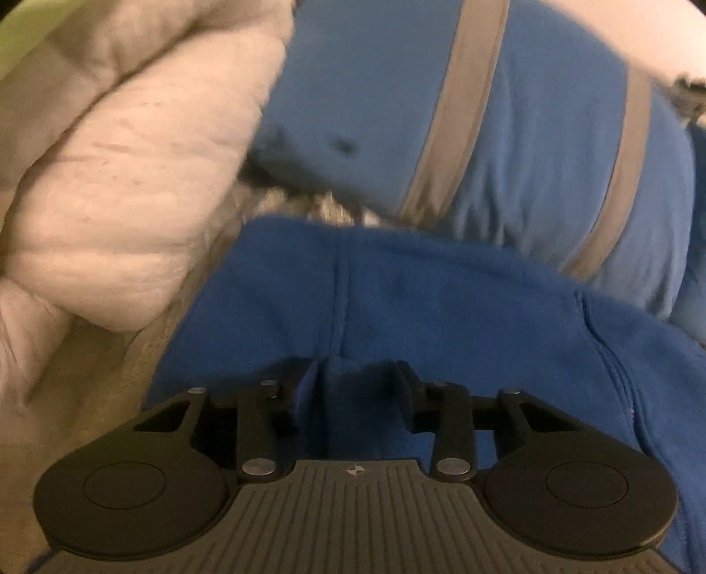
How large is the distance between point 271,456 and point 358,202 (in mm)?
257

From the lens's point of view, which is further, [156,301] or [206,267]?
[206,267]

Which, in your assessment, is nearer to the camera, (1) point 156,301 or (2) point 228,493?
(2) point 228,493

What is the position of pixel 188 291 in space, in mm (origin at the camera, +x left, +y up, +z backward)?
(117, 3, -211)

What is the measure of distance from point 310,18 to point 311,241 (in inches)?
8.22

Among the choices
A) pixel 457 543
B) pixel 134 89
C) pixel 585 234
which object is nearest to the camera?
pixel 457 543

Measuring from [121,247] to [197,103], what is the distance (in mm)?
110

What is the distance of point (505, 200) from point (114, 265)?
31.2 cm

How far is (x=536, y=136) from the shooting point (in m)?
0.238

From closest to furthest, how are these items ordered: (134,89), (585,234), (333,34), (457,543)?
(457,543), (134,89), (333,34), (585,234)

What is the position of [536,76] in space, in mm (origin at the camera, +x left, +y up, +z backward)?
(-165, 200, -215)

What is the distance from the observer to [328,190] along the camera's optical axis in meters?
0.287

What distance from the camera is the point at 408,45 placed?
0.704ft

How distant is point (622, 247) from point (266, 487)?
389 millimetres

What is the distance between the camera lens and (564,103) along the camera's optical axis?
222 millimetres

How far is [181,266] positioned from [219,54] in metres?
0.165

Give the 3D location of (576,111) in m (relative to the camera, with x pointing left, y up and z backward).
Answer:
(-0.210, 0.175, -0.223)

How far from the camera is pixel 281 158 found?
0.881 ft

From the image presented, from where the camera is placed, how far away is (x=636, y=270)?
0.278 meters

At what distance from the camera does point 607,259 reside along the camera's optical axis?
11.14 inches

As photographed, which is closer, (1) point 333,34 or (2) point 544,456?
(2) point 544,456

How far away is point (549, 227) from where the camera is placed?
0.279 metres

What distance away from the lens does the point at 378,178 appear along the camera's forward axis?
0.891ft
